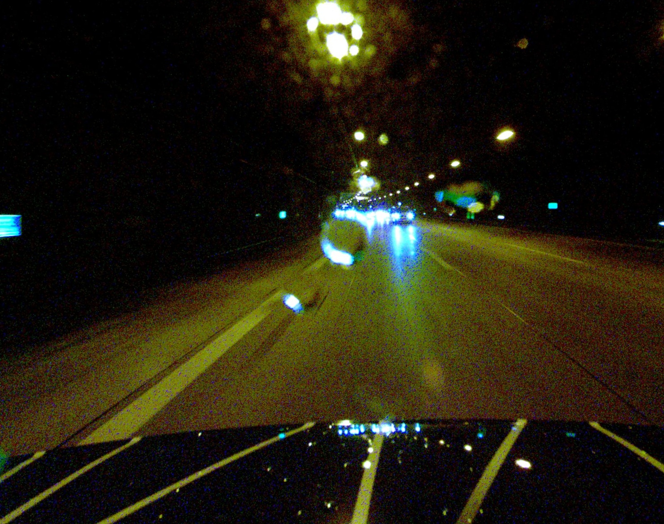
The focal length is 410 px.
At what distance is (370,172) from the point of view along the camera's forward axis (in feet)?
125

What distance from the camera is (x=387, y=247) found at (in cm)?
1808

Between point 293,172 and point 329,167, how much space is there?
8.53 metres

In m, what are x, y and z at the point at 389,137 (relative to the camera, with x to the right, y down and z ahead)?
(2.78, -5.86, 18.67)

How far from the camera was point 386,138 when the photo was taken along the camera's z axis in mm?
18934

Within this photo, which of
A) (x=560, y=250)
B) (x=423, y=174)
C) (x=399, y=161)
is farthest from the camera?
(x=423, y=174)

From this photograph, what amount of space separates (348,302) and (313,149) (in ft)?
56.4

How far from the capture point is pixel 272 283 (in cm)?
1023

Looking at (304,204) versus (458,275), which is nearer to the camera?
(458,275)

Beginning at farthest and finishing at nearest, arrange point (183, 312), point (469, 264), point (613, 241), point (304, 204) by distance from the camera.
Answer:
point (304, 204), point (613, 241), point (469, 264), point (183, 312)

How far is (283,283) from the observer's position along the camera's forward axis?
1010 cm

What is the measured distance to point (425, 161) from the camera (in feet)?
92.6

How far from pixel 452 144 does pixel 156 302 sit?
1671 centimetres

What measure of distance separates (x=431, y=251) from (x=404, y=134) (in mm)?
6008

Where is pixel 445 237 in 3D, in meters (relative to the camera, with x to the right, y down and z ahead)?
(6.40, -1.36, 22.21)

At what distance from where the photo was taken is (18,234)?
703cm

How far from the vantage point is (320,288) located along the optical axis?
30.6ft

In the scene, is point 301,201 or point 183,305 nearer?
point 183,305

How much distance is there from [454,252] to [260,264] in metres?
6.89

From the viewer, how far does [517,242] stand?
1721cm

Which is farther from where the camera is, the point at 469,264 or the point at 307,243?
the point at 307,243

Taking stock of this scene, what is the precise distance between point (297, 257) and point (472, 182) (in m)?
30.9

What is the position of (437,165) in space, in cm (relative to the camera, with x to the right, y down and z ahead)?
(822, -742, 3030)
